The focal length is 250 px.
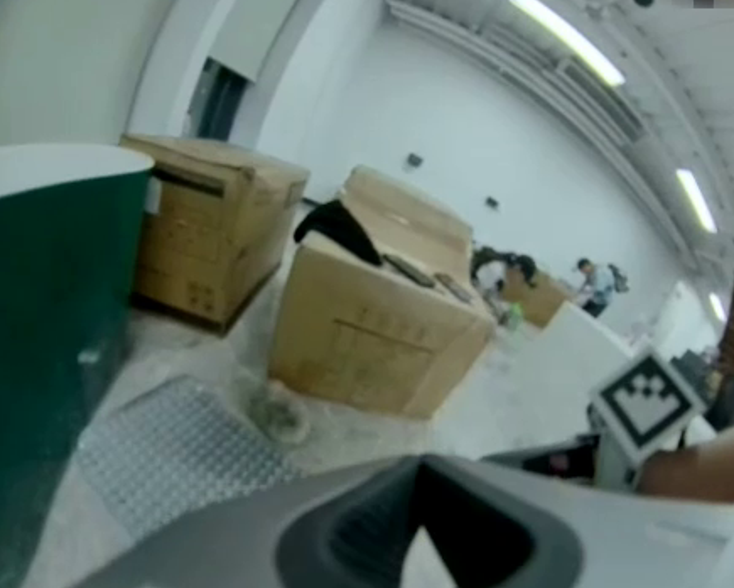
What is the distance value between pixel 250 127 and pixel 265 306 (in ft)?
4.600

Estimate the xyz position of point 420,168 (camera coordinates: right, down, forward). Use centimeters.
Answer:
(61.6, -157.3, 299.2)

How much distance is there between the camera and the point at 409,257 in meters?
0.873

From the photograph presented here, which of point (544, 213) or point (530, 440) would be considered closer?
point (530, 440)

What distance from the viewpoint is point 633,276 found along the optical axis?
3126 millimetres

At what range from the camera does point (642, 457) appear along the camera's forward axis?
7.8 cm

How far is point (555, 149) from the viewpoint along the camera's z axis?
2.675 meters

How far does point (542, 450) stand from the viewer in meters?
0.148

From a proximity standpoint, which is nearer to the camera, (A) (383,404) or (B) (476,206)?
(A) (383,404)

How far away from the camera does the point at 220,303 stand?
774 mm

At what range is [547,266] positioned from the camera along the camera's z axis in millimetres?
3267

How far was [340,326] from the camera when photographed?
631 mm

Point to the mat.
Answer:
(164, 438)

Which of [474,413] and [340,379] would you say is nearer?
[340,379]

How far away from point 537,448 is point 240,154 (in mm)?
1183

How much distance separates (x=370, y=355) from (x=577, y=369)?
1.141 meters

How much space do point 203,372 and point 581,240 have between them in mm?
4557

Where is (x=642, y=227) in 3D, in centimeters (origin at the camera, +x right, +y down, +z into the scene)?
(457.9, -137.6, 281.2)
